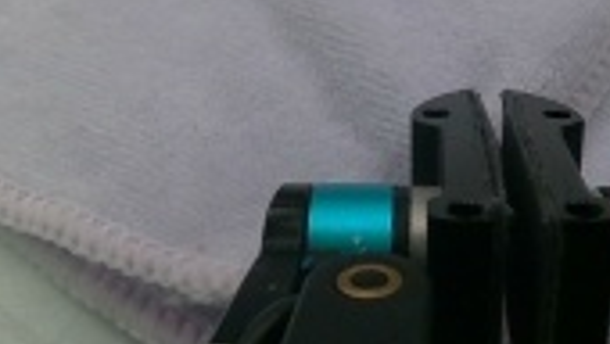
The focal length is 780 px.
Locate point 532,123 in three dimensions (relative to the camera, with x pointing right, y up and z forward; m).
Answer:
(0.027, 0.006, 0.091)

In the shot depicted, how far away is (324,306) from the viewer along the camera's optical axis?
0.225 feet

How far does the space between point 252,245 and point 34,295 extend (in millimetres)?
37

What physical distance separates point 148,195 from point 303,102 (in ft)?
0.079

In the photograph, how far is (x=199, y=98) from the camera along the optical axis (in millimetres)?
109

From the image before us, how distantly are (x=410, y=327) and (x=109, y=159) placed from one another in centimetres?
5.8

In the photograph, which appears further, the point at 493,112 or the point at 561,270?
the point at 493,112

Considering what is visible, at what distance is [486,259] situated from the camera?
7.6 cm

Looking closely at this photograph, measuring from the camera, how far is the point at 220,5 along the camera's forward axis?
0.391 feet

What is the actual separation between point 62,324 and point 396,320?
0.064 metres

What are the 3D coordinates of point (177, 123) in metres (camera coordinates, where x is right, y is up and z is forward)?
(-0.016, 0.007, 0.106)

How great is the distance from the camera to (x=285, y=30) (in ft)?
0.378

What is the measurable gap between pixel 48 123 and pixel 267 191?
0.144 ft

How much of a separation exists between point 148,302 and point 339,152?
0.031 m

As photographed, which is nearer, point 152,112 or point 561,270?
point 561,270

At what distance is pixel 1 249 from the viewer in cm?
12.1

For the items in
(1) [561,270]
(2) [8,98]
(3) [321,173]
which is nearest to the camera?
(1) [561,270]

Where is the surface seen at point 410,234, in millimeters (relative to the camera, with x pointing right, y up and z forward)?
(11, -6, 81)

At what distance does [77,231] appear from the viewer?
117 millimetres

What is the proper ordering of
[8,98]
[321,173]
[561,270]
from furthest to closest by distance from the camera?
1. [8,98]
2. [321,173]
3. [561,270]

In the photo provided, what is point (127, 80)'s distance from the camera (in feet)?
0.366

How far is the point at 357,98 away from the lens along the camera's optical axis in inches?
4.26

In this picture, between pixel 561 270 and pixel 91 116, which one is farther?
pixel 91 116
